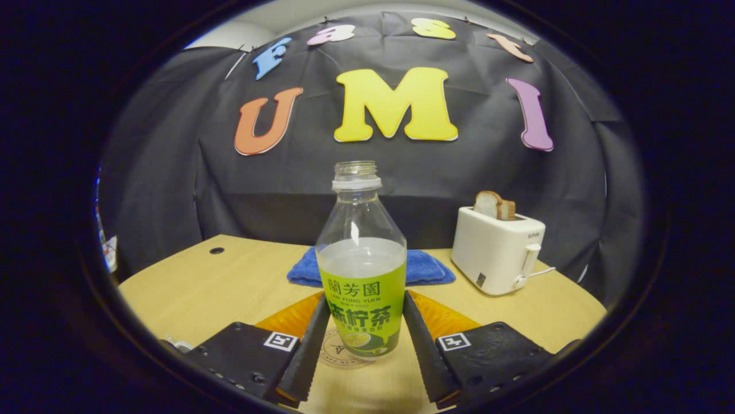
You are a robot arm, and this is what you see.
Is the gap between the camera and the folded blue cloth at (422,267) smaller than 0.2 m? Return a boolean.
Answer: false
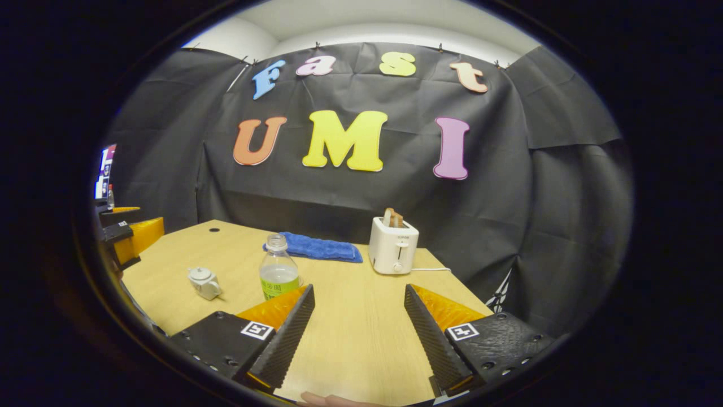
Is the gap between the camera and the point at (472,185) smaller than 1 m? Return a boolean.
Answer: true
